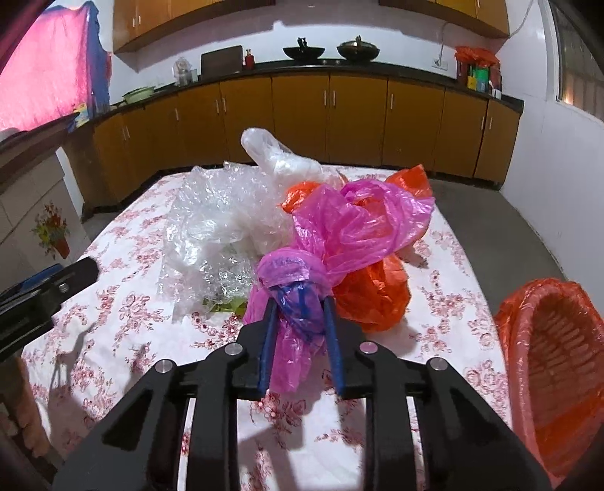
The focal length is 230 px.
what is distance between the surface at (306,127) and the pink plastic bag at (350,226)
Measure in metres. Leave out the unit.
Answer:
1.534
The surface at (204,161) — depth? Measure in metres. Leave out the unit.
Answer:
1.674
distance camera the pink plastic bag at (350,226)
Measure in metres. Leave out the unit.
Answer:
0.117
